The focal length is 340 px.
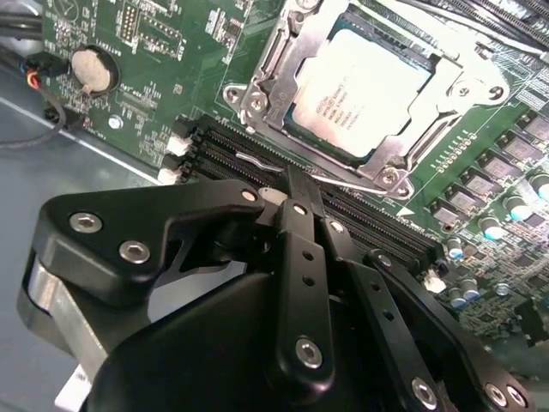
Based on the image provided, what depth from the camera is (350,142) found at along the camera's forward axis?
0.498 feet

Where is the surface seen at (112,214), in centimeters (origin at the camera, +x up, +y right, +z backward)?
(-0.2, -3.7, -7.7)

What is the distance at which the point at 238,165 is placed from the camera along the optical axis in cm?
17.8

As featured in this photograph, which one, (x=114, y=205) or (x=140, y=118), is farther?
(x=140, y=118)

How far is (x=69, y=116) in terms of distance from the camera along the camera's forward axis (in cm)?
18.5

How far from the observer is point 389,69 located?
0.430 feet

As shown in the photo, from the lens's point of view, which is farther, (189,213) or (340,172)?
(340,172)

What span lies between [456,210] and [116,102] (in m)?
0.181

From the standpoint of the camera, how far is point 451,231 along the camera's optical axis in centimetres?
17.6

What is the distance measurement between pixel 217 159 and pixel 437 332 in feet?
0.415

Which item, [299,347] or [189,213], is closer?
[299,347]

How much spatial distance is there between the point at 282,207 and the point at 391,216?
83 mm

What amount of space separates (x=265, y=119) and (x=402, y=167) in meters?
0.067

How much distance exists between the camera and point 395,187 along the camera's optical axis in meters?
0.164

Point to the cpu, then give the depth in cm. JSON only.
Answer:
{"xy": [360, 81], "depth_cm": 13.6}

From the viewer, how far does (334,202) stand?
18.0 cm

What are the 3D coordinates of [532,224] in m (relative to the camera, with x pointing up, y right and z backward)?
(-0.010, 0.125, -0.163)

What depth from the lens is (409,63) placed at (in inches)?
5.09
